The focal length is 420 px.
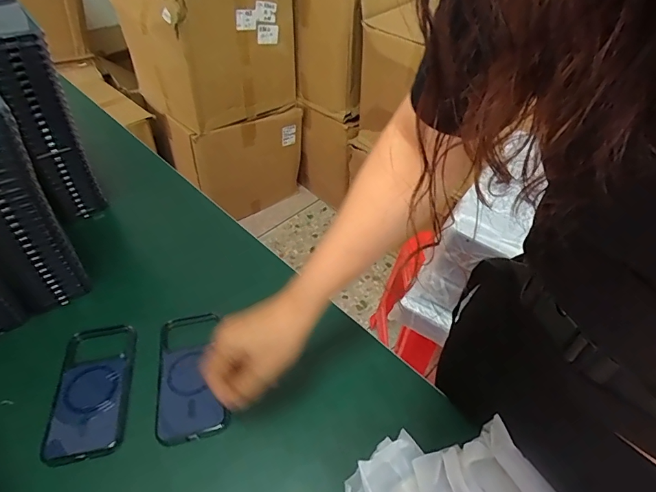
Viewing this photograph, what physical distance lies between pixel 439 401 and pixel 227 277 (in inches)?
21.33

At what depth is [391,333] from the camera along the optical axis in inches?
53.14

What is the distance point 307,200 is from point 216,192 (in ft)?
1.382

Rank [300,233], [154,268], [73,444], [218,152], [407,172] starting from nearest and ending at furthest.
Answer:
[407,172]
[73,444]
[154,268]
[218,152]
[300,233]

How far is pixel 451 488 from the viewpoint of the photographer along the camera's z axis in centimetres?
38.9

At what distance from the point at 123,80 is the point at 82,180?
4.532ft

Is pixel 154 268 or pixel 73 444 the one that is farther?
pixel 154 268

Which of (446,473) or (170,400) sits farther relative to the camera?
(170,400)

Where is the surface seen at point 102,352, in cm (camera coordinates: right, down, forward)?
(-27.1, 12.7, 52.8)

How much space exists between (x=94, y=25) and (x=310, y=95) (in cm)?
123.8

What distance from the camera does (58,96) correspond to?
0.577 metres

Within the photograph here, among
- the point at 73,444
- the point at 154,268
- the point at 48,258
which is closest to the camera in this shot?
the point at 73,444

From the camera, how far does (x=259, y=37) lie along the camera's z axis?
1453 millimetres

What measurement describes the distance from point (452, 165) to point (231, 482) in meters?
0.401

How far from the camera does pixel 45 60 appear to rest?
53.8 cm

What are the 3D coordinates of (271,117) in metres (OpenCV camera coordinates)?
(-0.217, -0.504, 1.637)

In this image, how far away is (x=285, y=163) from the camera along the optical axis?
1782 millimetres

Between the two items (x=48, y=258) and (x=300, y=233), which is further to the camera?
(x=300, y=233)

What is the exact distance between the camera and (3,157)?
434 mm

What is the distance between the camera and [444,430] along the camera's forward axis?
18.88 inches

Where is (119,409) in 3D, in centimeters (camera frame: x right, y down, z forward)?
(-23.0, 18.0, 48.7)

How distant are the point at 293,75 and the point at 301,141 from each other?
0.252 m

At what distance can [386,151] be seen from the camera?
392mm
